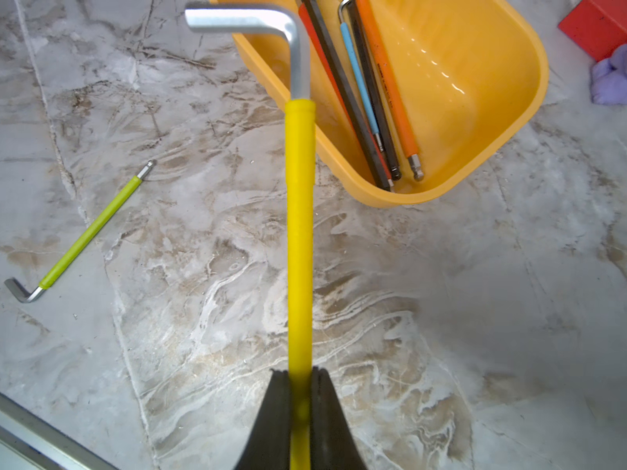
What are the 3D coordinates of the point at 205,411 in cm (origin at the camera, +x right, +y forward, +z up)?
(-9.0, 21.5, -13.6)

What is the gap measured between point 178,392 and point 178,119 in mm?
231

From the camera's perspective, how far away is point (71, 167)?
0.792 ft

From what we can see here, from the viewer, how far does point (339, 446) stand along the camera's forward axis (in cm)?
6.2

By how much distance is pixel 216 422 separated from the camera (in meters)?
0.21

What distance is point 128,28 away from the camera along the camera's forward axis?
0.26 meters

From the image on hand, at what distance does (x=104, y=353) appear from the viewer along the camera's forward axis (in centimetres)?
22.0

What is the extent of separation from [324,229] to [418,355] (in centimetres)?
12.5

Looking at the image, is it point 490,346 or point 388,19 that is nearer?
point 490,346

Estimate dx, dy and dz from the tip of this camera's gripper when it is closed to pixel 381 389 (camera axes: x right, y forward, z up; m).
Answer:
(0.059, 0.124, -0.067)

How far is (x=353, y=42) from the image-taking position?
254 millimetres

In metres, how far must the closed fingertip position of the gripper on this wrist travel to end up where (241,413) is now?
0.16

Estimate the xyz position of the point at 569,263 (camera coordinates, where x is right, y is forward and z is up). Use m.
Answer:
(0.217, 0.235, -0.022)

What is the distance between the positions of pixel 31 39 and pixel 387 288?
427 millimetres

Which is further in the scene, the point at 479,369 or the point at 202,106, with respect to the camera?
the point at 202,106

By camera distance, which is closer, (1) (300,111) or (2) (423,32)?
(1) (300,111)

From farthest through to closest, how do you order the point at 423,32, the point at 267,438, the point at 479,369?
the point at 423,32 > the point at 479,369 > the point at 267,438

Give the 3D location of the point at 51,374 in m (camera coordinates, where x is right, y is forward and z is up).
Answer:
(-0.226, 0.217, -0.112)

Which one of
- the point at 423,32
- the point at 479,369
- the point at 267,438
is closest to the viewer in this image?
the point at 267,438

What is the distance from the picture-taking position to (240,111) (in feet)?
0.82

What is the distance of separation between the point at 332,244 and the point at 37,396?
281mm

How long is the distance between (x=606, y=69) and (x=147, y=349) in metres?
0.46

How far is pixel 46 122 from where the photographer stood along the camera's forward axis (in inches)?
9.74

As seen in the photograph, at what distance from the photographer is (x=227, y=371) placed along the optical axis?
0.719ft

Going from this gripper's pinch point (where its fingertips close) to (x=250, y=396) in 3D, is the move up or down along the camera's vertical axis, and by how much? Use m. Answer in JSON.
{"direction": "down", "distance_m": 0.074}

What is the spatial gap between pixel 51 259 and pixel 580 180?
0.48 m

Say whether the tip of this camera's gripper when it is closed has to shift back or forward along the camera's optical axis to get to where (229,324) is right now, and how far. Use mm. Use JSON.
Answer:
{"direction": "forward", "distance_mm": 129}
